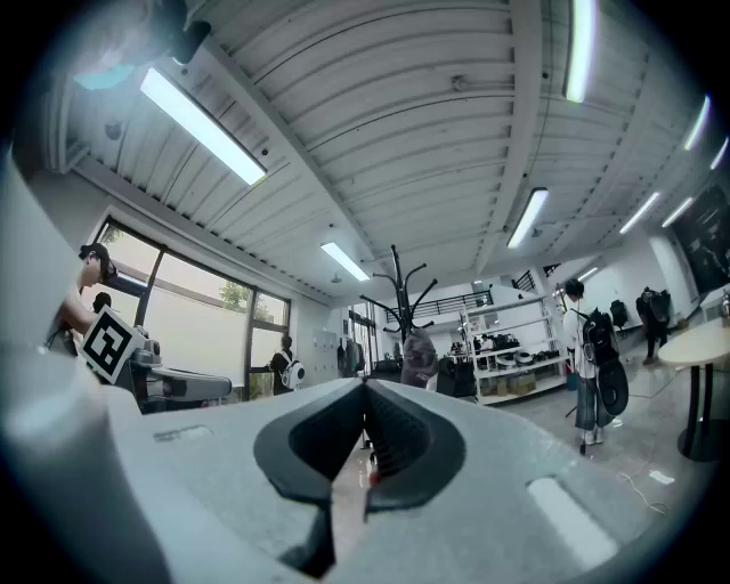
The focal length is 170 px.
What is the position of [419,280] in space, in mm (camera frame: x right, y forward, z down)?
(1139, 3864, -340)

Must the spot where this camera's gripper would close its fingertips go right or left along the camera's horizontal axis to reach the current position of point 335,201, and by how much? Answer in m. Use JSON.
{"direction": "left", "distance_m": 0.335}

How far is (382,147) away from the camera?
123.0cm

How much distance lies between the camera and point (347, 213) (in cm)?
183.5

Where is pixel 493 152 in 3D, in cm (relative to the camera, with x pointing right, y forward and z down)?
(120.6, 117.1, -139.3)

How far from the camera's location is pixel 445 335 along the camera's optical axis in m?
6.26

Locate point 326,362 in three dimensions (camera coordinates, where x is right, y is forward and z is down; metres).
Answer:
(-0.862, 3.278, 1.355)

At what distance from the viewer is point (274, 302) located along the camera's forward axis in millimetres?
3234

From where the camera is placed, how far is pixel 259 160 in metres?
1.15

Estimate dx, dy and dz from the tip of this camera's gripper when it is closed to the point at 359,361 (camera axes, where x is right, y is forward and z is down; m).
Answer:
(-0.257, 4.358, 1.734)

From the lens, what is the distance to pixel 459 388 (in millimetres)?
2452

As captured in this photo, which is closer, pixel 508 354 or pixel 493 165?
pixel 493 165

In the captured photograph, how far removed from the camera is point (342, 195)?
67.06 inches

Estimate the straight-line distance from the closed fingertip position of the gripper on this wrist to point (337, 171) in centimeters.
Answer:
182.7

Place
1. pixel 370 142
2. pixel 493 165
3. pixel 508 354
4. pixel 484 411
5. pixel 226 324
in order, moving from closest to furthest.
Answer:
1. pixel 484 411
2. pixel 370 142
3. pixel 493 165
4. pixel 226 324
5. pixel 508 354

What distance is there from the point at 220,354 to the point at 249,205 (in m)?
2.22

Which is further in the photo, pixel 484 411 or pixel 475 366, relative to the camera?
pixel 475 366

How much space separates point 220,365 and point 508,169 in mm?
4551

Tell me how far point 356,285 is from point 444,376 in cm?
278.0

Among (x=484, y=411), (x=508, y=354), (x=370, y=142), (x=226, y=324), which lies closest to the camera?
(x=484, y=411)

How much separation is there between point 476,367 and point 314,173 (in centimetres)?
343.9

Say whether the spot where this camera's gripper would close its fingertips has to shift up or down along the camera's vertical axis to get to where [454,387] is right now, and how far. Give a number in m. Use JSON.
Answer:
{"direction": "down", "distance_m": 0.679}

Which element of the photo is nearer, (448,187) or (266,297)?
(448,187)

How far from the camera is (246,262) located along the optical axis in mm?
2384

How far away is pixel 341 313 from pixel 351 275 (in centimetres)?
177.7

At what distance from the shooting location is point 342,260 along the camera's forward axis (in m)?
2.26

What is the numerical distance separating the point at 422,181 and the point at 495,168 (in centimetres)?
82.8
